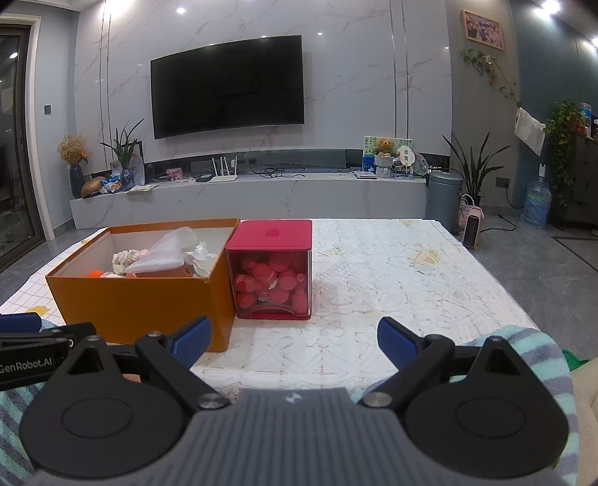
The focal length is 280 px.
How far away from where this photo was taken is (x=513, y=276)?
1.190m

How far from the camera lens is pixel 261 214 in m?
1.952

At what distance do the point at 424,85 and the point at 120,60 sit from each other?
244.8 centimetres

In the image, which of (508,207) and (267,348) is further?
(508,207)

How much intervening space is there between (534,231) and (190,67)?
298.4 centimetres

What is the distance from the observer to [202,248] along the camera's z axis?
1.403ft

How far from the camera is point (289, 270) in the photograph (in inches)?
14.94

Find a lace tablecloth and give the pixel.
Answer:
(394, 285)

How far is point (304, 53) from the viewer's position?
1689 mm

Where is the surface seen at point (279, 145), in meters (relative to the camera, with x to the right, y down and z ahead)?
(-0.140, -0.714, 1.992)

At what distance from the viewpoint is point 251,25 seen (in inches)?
62.88

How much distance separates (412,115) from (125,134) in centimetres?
230.6

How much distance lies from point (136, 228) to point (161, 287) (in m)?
0.253

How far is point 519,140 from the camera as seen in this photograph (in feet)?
5.895

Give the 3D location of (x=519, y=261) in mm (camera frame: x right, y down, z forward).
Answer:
(1332, 99, 1320)

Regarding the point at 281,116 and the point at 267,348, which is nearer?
the point at 267,348

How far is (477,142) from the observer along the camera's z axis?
6.141 feet

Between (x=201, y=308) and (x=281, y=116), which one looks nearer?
(x=201, y=308)
